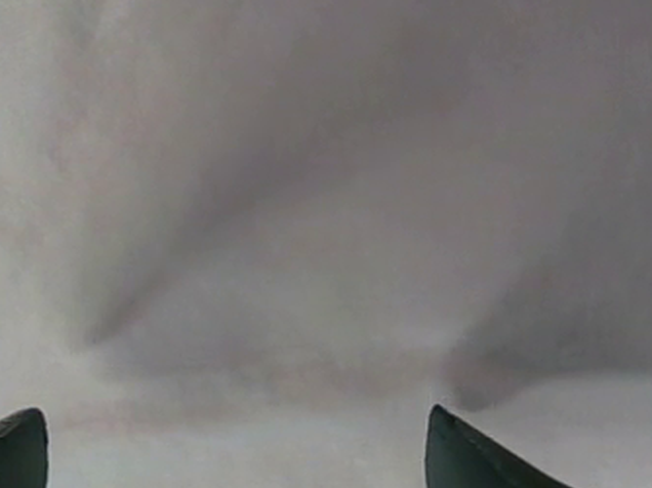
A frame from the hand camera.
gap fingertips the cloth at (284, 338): 2 cm
